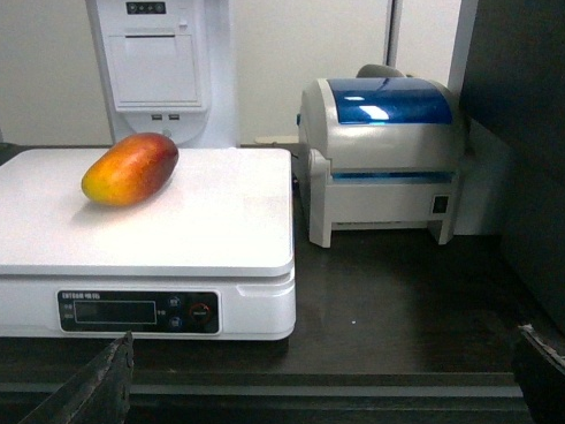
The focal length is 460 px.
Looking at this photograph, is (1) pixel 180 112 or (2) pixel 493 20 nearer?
(2) pixel 493 20

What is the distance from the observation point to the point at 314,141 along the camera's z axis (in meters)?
0.533

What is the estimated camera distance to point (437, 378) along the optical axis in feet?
1.274

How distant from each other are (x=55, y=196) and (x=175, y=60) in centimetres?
23.8

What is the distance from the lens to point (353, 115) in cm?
51.7

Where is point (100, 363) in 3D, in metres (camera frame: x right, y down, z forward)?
(-0.035, 0.029, 0.088)

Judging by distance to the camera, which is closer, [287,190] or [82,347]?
[82,347]

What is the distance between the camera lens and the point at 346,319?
44.9 cm

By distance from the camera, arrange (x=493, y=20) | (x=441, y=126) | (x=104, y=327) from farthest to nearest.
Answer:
(x=441, y=126)
(x=493, y=20)
(x=104, y=327)

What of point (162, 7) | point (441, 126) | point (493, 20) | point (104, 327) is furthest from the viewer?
point (162, 7)

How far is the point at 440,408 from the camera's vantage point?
0.400 m

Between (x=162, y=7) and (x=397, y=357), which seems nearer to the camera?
(x=397, y=357)

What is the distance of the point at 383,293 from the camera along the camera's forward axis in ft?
1.604

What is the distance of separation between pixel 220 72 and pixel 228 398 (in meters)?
0.440

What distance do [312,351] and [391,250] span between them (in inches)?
8.23

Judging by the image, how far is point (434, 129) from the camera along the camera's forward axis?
0.515 m

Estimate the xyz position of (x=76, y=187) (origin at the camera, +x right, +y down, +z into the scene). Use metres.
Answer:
(-0.225, -0.026, 0.508)

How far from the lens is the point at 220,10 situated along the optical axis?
2.046 ft

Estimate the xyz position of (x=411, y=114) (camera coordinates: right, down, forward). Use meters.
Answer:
(0.139, -0.104, 0.517)

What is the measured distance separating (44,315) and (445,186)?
0.432 m

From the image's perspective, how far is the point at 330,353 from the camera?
1.337ft

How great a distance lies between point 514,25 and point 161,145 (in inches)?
13.36

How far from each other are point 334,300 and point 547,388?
0.395 m
